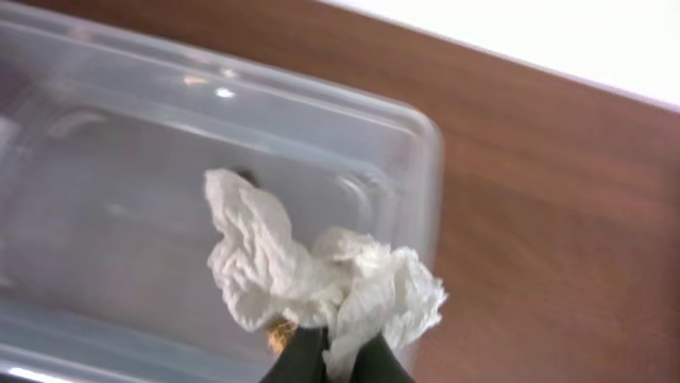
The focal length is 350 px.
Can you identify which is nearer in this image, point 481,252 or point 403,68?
point 481,252

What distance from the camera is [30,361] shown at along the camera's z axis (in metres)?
0.234

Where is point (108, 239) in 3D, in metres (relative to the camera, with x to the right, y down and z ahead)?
(-0.184, 0.037, 0.271)

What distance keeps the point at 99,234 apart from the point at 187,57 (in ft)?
0.522

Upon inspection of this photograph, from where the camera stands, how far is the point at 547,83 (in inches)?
14.16

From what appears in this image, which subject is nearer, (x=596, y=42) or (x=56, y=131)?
(x=56, y=131)

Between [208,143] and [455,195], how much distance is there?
0.225 meters

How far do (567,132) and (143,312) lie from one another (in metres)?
0.414

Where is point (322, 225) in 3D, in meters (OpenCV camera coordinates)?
(-0.015, 0.027, 0.291)

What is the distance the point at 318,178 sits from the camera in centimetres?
30.3

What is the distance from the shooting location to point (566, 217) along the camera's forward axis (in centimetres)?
31.5

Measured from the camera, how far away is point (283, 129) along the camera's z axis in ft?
1.005

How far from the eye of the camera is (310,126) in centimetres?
30.4

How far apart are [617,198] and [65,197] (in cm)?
49.2

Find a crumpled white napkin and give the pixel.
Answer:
(308, 278)

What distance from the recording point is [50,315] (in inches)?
9.83

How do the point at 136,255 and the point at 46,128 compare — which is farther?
the point at 46,128

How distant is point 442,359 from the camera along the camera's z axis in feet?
0.885

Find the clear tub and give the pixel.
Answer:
(129, 160)
